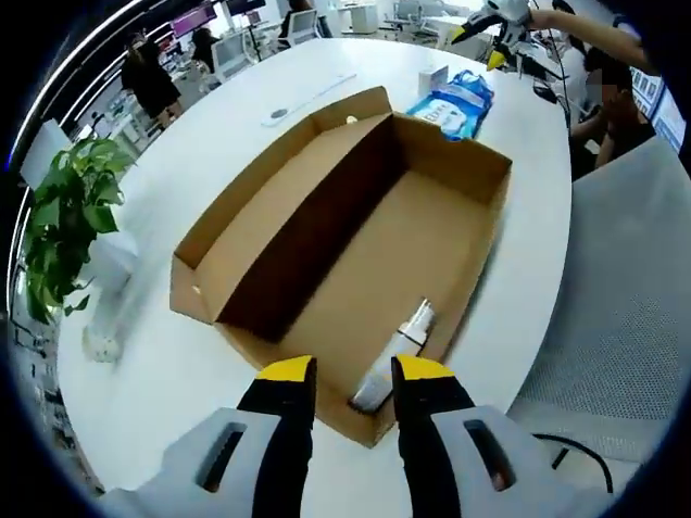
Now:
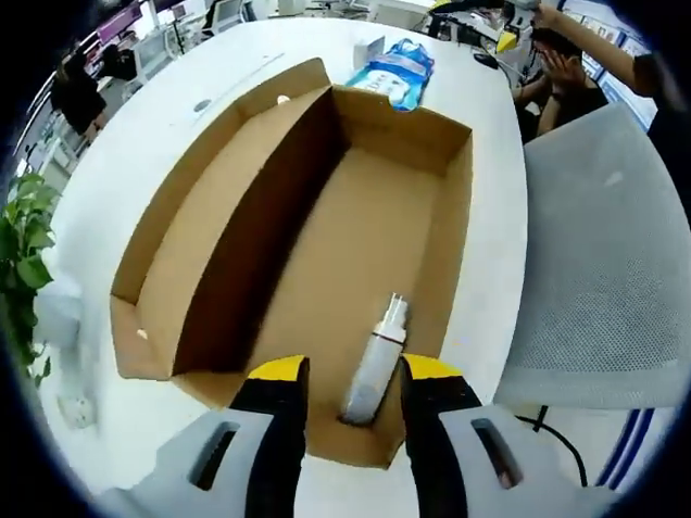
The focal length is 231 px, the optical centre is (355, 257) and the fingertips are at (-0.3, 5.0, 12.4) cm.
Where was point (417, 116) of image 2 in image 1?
[465, 147]
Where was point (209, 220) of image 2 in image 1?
[273, 215]
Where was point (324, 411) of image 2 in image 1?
[339, 394]
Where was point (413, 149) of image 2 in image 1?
[462, 177]
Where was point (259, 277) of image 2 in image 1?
[309, 269]
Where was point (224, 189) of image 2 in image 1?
[291, 191]
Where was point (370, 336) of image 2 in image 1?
[395, 333]
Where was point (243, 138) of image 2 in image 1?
[314, 150]
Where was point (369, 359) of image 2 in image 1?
[389, 354]
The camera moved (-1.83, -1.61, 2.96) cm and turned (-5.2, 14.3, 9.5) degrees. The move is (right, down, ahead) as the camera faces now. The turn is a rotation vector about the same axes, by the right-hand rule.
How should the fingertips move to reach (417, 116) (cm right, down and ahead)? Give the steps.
Same point in image 1: (465, 147)
Lens distortion: too large to triangulate
Depth by eye ~ 19.3 cm
Right of the camera ~ 6.2 cm
Down from the camera ~ -14.0 cm
Offset = (right, down, depth) - fingertips = (6.2, -14.0, 19.3) - (-0.3, 5.0, 12.4) = (6.5, -19.0, 6.9) cm
Is that point where the fingertips would close? no
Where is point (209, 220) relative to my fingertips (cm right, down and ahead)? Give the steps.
Same point in image 1: (273, 215)
Lens distortion: too large to triangulate
Depth by eye ~ 15.1 cm
Right of the camera ~ -11.3 cm
Down from the camera ~ -2.8 cm
Offset = (right, down, depth) - fingertips = (-11.3, -2.8, 15.1) - (-0.3, 5.0, 12.4) = (-11.0, -7.8, 2.7) cm
Is that point where the fingertips would close? no
